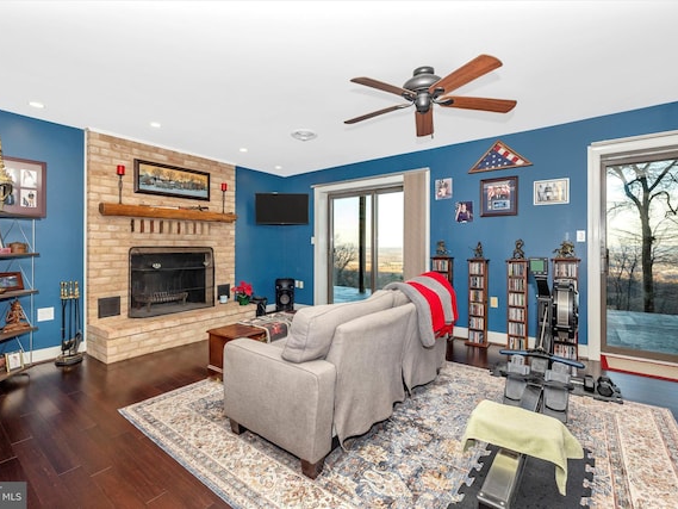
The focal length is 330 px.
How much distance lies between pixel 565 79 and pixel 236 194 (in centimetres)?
468

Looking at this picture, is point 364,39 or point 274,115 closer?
point 364,39

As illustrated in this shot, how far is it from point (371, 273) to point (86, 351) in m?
4.14

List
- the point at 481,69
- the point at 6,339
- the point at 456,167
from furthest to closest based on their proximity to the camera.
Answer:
the point at 456,167 > the point at 6,339 > the point at 481,69

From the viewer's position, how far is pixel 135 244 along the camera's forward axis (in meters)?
4.27

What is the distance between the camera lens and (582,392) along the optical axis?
2.98 metres

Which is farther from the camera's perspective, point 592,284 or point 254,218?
point 254,218

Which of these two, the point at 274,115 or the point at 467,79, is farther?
the point at 274,115

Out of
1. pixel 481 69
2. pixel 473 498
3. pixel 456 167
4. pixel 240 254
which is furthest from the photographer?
pixel 240 254

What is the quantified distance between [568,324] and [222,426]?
3.19 metres

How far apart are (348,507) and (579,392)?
2.43 meters

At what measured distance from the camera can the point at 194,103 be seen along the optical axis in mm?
3211

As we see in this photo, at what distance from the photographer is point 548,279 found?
13.6 feet

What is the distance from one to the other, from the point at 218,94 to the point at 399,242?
3.41 meters

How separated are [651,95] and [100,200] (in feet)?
19.5

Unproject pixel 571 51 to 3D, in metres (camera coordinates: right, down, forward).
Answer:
(1.67, -1.46, 2.48)

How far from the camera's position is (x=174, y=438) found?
2.17 meters

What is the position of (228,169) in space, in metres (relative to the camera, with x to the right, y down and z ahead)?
(-1.85, -1.40, 5.46)

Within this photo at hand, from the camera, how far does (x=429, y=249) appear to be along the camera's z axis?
4.95m

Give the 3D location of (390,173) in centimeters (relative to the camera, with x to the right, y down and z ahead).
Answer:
(79, -127, 528)

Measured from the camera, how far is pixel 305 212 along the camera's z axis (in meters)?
6.14

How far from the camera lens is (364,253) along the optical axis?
5.90 metres

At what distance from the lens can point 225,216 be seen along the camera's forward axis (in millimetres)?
5173
